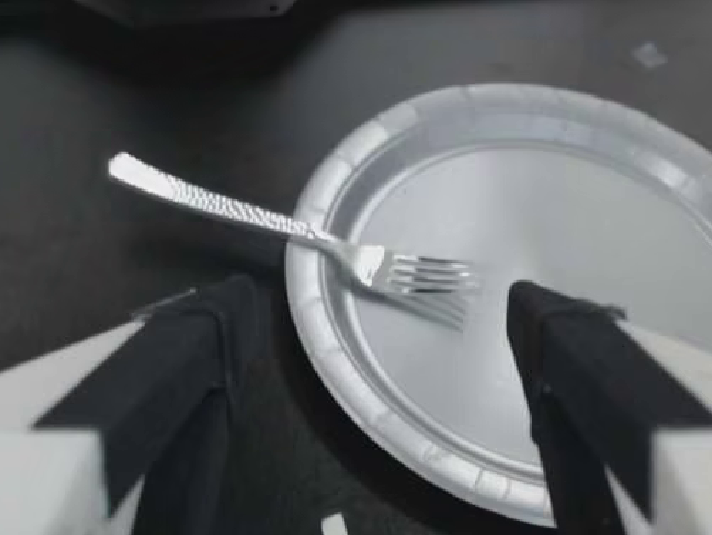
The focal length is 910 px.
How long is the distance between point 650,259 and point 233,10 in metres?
0.284

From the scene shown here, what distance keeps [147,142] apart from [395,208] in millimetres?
137

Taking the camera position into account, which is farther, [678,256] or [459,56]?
[459,56]

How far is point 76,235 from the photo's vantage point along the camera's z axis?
43.8 centimetres

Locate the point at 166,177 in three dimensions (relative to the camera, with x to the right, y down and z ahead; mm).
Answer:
(-91, -43, 440)

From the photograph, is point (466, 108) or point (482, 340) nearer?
point (482, 340)

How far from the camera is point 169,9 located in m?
0.546

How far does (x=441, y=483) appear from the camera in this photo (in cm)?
35.4

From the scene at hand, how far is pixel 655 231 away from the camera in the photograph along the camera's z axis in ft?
1.550

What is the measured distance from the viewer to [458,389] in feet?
1.300

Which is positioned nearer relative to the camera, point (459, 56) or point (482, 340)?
point (482, 340)

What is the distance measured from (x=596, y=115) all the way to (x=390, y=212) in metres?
0.138

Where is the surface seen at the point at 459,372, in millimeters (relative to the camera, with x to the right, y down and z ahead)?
(46, 47, 403)

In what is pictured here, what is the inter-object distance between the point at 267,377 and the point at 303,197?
9.6 cm

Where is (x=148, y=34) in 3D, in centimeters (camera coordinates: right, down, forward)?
(-12.1, -13.6, 53.9)

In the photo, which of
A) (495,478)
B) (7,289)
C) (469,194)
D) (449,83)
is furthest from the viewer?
(449,83)

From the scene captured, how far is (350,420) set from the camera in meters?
0.385

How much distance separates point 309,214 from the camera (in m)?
0.435

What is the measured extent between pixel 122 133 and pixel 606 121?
26.3 cm

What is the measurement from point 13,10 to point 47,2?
0.067 feet

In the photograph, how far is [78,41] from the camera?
53.5 centimetres

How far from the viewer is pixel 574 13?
1.958 feet

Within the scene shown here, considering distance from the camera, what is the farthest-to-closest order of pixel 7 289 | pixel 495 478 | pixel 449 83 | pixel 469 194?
pixel 449 83 → pixel 469 194 → pixel 7 289 → pixel 495 478
